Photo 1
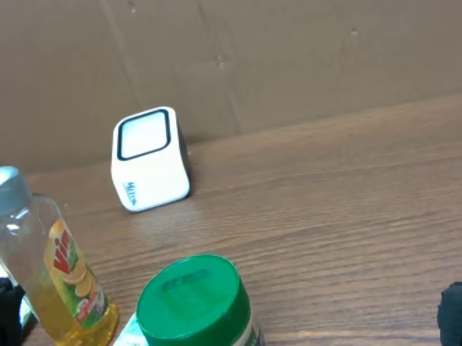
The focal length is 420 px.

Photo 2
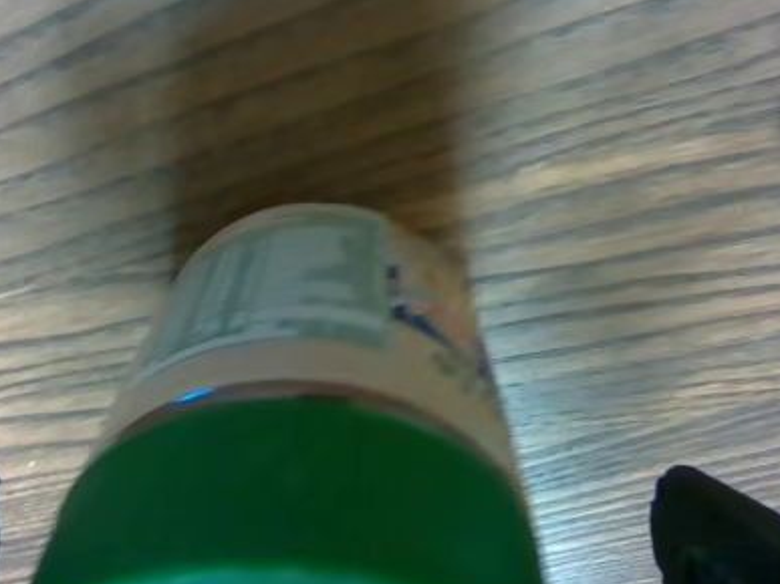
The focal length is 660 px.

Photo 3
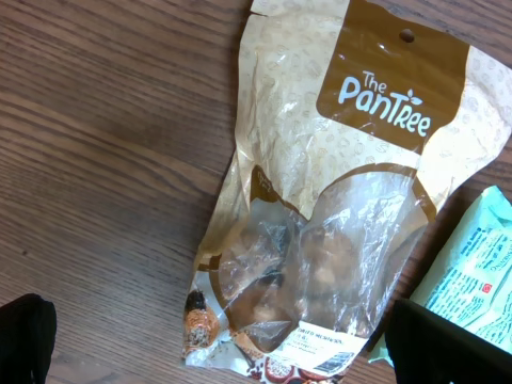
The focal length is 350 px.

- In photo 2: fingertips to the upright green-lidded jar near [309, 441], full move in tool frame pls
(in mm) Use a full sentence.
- The TCP reaches the upright green-lidded jar near [309, 441] after a tool-frame translation of 3 mm to the left, 23 mm up and 15 mm back.
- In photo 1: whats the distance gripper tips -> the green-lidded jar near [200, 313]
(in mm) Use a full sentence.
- From the end effector fingertips to the green-lidded jar near [200, 313] it is 153 mm.
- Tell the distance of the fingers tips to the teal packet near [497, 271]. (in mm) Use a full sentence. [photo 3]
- The teal packet near [497, 271] is located 183 mm from the end effector's fingertips.
